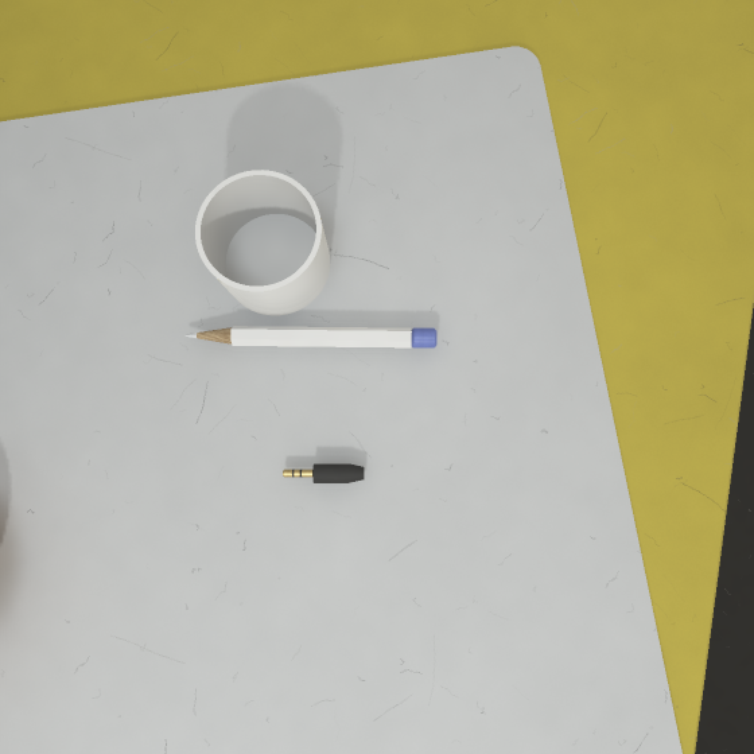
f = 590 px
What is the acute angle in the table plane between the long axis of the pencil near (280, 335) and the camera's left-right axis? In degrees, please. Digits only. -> 1
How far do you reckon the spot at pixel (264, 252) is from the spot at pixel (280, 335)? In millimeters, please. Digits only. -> 44
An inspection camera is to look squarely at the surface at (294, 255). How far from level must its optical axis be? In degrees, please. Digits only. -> 90
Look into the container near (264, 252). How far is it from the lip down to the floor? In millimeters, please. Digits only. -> 40
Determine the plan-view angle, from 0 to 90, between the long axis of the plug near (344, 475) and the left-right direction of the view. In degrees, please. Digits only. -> 0
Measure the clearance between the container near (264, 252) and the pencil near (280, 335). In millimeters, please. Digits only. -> 6
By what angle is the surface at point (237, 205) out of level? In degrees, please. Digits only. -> 90
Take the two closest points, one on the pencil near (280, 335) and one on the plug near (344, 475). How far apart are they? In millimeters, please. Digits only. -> 54
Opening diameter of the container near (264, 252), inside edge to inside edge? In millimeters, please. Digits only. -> 48
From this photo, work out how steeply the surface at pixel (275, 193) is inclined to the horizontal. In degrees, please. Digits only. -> 90
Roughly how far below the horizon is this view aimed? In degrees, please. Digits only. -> 83
